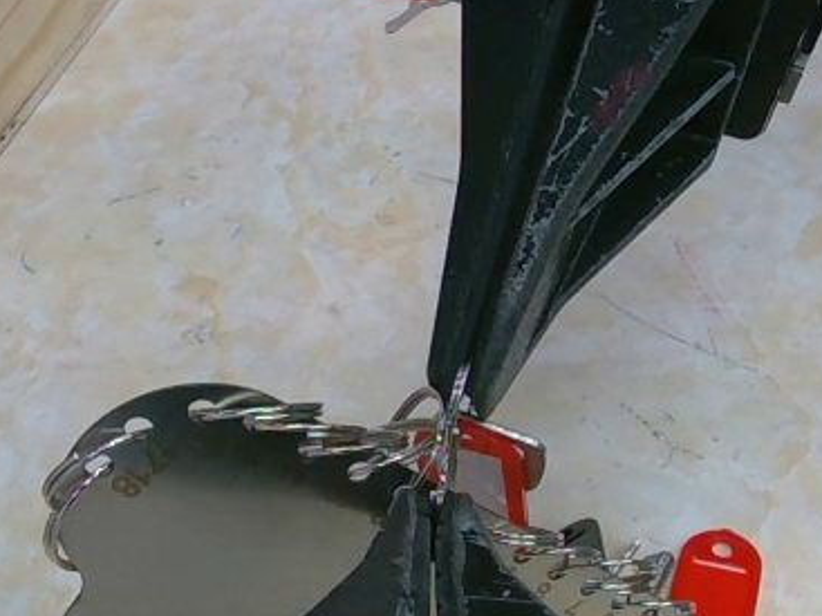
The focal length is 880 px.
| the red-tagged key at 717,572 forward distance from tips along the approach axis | 33 millimeters |
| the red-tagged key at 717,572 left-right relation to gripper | Right |
